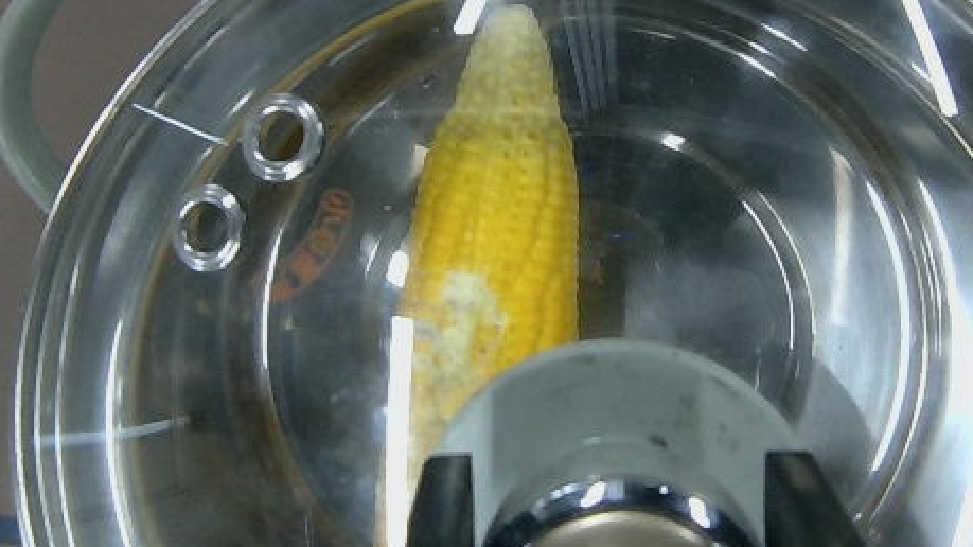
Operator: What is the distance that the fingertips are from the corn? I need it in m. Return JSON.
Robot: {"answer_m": 0.086}
